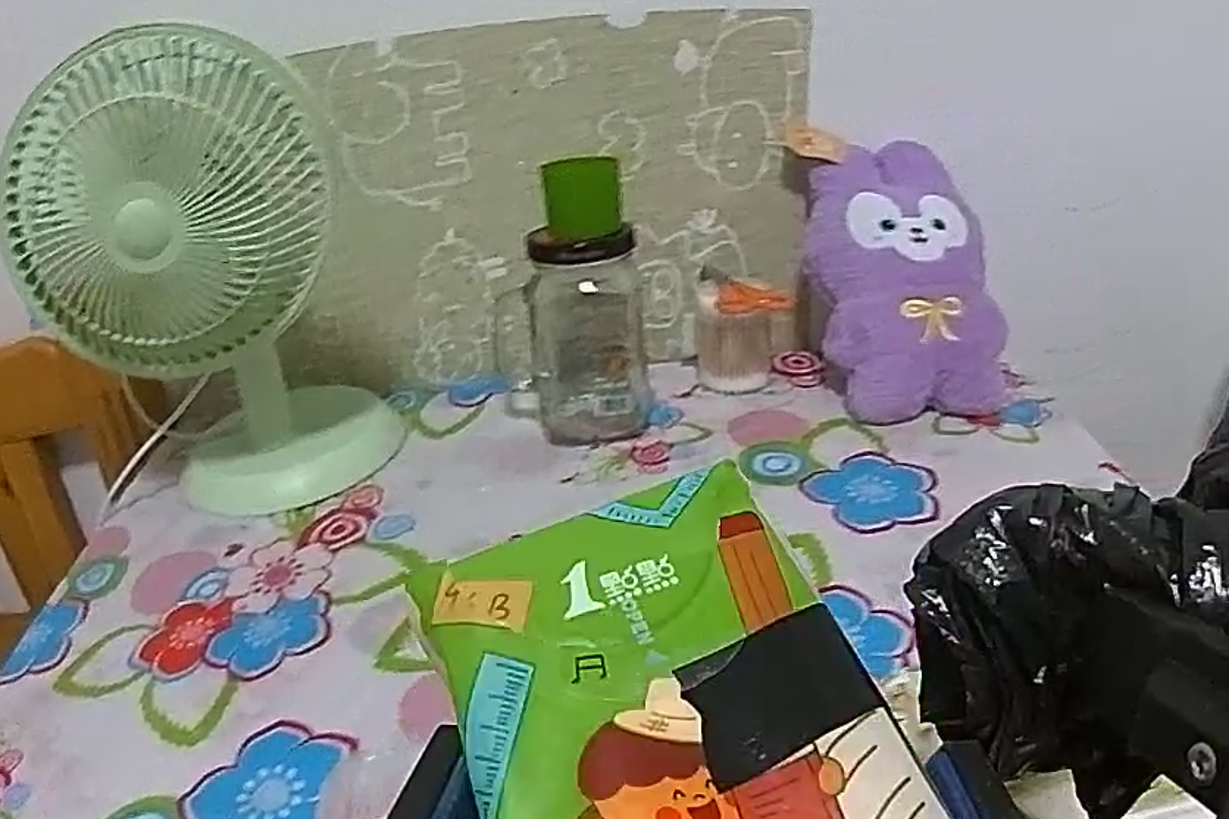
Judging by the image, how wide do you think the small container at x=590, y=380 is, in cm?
7.3 centimeters
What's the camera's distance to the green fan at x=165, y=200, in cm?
39.9 centimeters
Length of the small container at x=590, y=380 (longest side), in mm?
187 millimeters
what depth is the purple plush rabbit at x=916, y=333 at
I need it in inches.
23.5 inches
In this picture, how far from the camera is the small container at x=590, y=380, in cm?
57.7 centimeters
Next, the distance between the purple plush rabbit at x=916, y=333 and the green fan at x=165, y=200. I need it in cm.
47.6 centimeters
